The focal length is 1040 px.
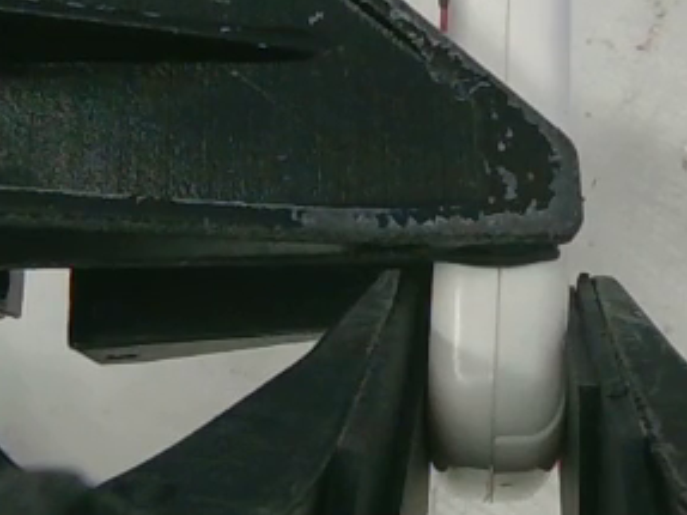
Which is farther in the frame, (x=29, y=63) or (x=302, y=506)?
(x=29, y=63)

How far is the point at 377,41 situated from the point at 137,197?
3.2 cm

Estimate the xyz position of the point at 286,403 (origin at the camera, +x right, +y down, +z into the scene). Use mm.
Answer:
(-5, 13, 98)

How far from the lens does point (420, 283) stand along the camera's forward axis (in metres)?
0.134

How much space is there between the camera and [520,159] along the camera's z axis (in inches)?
4.72

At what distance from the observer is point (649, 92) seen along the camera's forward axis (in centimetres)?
32.9

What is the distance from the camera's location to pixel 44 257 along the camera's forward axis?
11.9cm

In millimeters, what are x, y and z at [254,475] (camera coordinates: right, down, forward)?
(-6, 16, 81)

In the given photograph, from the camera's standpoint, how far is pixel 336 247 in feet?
0.397

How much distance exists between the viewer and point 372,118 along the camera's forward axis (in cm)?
12.1

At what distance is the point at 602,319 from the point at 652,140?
0.223 m

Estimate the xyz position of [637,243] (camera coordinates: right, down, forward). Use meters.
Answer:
(0.093, -0.004, 0.321)

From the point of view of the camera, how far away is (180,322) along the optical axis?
0.179m

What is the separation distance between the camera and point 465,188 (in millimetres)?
119

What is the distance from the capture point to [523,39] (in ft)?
0.419

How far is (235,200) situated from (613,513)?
5.4cm

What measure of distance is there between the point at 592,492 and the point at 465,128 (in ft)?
0.141

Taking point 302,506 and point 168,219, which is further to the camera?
point 168,219

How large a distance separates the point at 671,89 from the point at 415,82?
22.9 centimetres

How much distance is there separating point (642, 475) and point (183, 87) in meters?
0.069
